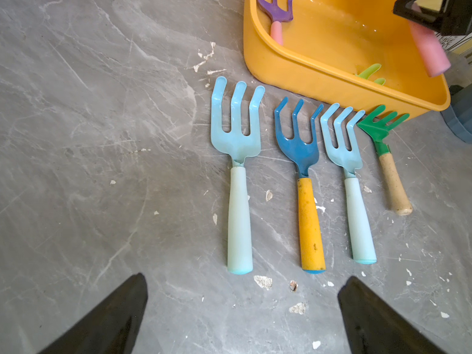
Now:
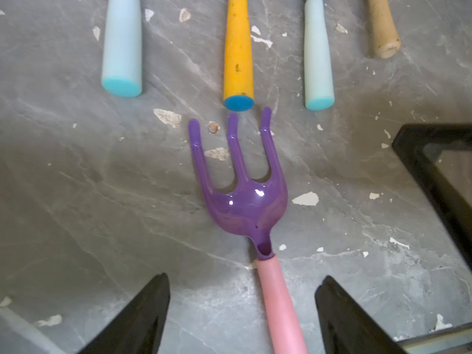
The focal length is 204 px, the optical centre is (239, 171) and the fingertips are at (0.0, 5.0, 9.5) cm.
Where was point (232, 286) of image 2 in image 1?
out of view
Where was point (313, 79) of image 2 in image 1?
[361, 244]
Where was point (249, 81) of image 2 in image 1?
[322, 256]
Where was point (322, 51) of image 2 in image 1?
[364, 221]
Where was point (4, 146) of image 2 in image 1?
[157, 325]
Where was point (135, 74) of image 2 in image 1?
[251, 261]
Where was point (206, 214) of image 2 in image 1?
out of view
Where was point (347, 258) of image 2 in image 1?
out of view
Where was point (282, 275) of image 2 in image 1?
out of view
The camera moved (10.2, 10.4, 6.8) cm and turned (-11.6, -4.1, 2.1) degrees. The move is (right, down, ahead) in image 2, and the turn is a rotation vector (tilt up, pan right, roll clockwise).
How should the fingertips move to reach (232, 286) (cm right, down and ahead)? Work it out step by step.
Same point in image 1: out of view, so can't triangulate
Depth by eye ≈ 16.2 cm
Right of the camera ≈ -0.5 cm
Down from the camera ≈ 8.5 cm
Offset = (right, down, depth) - fingertips = (-0.5, 8.5, 16.2) - (0.0, 5.0, 9.5) = (-0.5, 3.5, 6.7) cm
Would closing now pinch that exact spot? no
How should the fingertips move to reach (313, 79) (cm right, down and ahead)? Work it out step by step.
Same point in image 1: (361, 244)
Lens distortion: small, but non-square pixels can throw off triangulation
Depth by eye ≈ 18.4 cm
Right of the camera ≈ 6.7 cm
Down from the camera ≈ -7.8 cm
Offset = (right, down, depth) - fingertips = (6.7, -7.8, 18.4) - (0.0, 5.0, 9.5) = (6.7, -12.8, 8.9) cm
Would closing now pinch that exact spot? no
